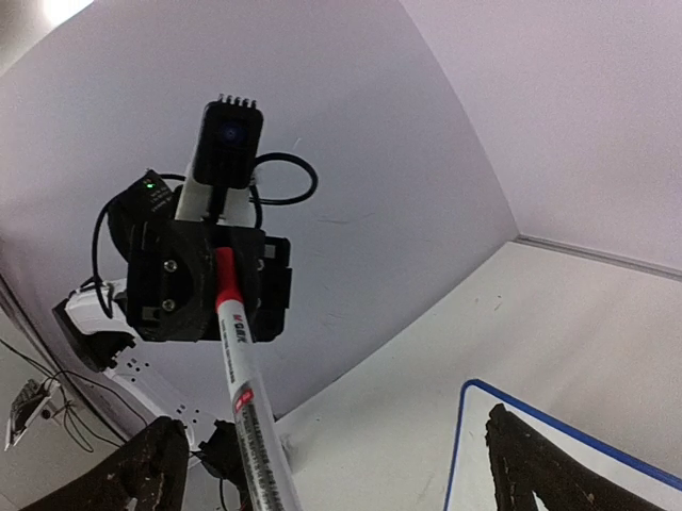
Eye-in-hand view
Let me know the depth of the spot at pixel (569, 144).
about 551 millimeters
Work out how far the spot at pixel (117, 342) is from the camera's viewpoint.
about 480 millimeters
By how much does the camera's distance to the spot at pixel (442, 96) exceed its distance to the spot at pixel (550, 117)?
about 206 millimeters
how far away is the spot at pixel (568, 96) from the camera in this shot
about 488 millimeters
Looking at this photo, would you say the spot at pixel (279, 98) is nearer to the camera than the spot at pixel (111, 326)?
no
